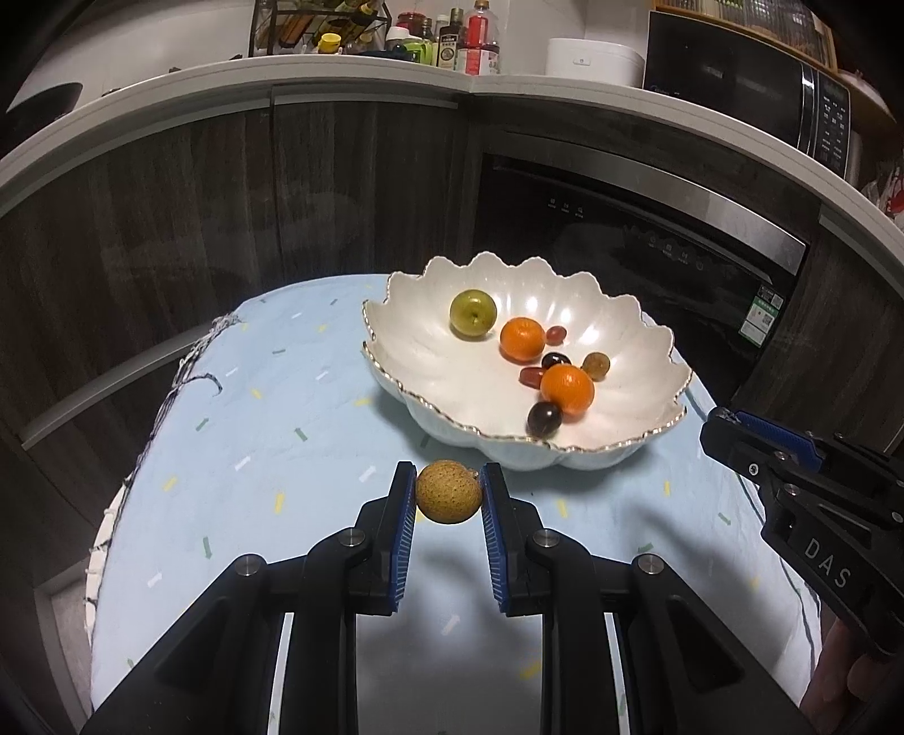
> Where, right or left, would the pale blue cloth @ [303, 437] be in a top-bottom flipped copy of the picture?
left
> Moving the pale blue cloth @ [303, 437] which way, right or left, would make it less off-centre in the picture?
right
